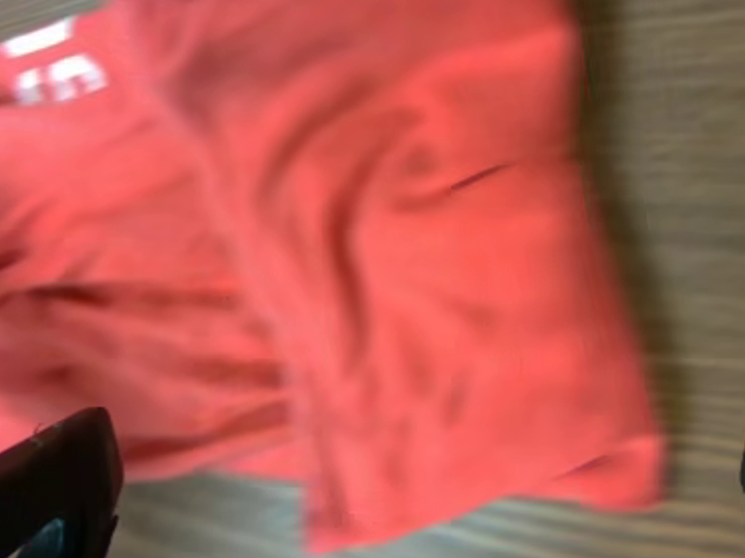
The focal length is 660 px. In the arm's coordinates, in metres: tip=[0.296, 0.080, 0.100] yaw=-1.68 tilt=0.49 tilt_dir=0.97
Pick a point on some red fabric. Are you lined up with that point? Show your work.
Red fabric: at (220, 224)
Spot straight below the gripper: (599, 260)
Gap right in the picture ≈ -0.136 m
Gap up in the picture ≈ -0.003 m
Picture right, in the arm's axes = (cos(yaw), sin(yaw)) = (cos(-1.68), sin(-1.68)) = (-0.109, -0.994)
Picture up, in the arm's axes = (-sin(yaw), cos(yaw)) = (0.994, -0.109)
Move = gap right × picture right + gap up × picture up = -0.136 × (-0.109, -0.994) + (-0.003) × (0.994, -0.109) = (0.012, 0.136) m
New position = tip + move = (0.296, 0.080) + (0.012, 0.136) = (0.308, 0.216) m
Distance to move = √(0.012² + 0.136²) = 0.137 m
Lined up (within 0.02 m)? 0.137 ≥ 0.02, so no
